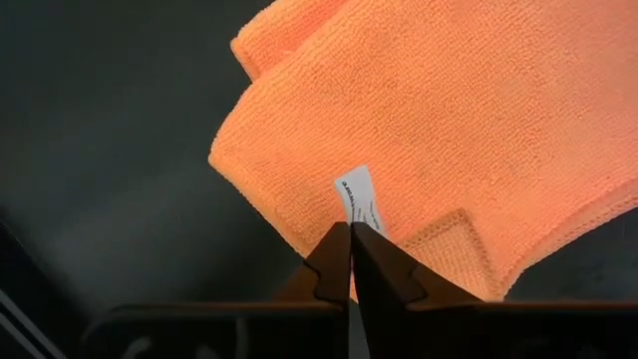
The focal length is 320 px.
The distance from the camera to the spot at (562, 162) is 15.8 centimetres.
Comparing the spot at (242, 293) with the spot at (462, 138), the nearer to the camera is the spot at (462, 138).
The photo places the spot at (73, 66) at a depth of 16.6 centimetres.
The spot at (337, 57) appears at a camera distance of 14.6 centimetres.
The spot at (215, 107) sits 16.7 centimetres from the camera.
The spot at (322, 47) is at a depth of 14.5 centimetres.
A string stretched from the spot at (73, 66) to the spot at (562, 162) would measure 25.4 centimetres.
